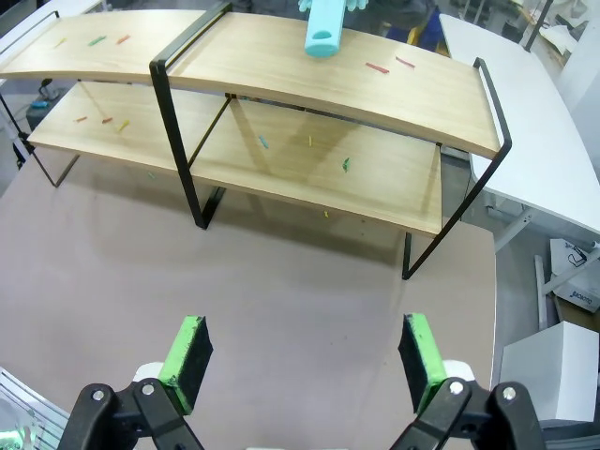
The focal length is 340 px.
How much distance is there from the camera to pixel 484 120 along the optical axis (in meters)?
0.350

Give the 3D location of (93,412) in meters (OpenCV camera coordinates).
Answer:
(-0.057, 0.050, 0.073)

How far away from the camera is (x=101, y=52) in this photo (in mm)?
381

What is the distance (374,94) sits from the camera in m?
0.349

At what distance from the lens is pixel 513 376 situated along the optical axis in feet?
3.803

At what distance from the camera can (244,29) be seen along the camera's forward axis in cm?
41.1

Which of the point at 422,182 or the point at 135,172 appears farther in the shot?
the point at 135,172

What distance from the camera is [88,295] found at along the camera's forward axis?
1.798 feet

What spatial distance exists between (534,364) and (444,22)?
4.906ft

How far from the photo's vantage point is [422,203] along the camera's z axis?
500 mm

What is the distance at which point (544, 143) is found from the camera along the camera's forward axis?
33.79 inches

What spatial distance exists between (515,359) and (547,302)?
1.499ft

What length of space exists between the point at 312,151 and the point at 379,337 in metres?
0.331

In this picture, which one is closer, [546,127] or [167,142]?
[167,142]

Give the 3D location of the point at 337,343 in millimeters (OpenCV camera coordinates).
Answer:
(62, 186, 544)

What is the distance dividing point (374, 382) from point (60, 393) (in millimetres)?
553

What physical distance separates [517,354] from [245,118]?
1.415m

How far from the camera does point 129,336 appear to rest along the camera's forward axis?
521 millimetres

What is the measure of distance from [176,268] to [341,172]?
338mm

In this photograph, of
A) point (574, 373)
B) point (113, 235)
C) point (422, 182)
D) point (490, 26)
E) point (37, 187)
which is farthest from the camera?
point (490, 26)

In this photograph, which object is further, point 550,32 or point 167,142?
point 550,32

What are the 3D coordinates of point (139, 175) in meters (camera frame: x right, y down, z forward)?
(-0.355, -0.124, 0.690)

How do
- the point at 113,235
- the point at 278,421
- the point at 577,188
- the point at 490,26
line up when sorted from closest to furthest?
the point at 278,421 → the point at 113,235 → the point at 577,188 → the point at 490,26
